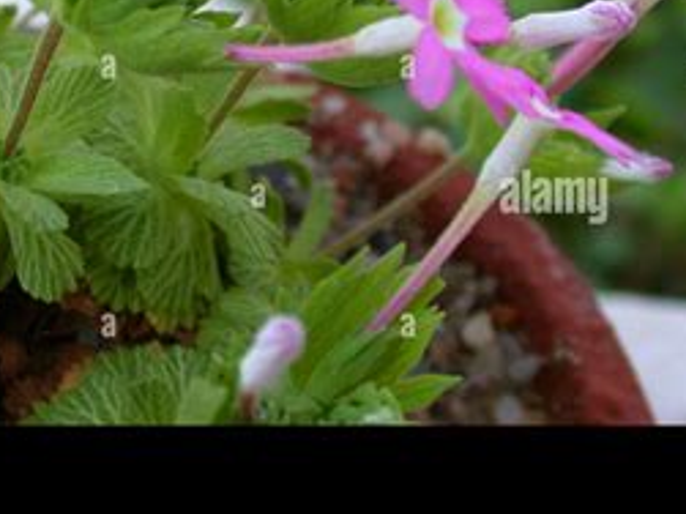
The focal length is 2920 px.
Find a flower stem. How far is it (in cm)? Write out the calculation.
Pixel: (468, 211)
Edge pixels: (378, 329), (537, 121)
Apparent size = √((537 - 378)² + (329 - 121)²) = 262 px
Physical size ≈ 2.8 cm
Distance = focal length · physical size / apparent size = 2920 · 2.8 / 262 = 31.2 cm
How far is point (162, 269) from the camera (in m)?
0.320
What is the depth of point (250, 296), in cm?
32.4
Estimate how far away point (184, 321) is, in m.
0.325
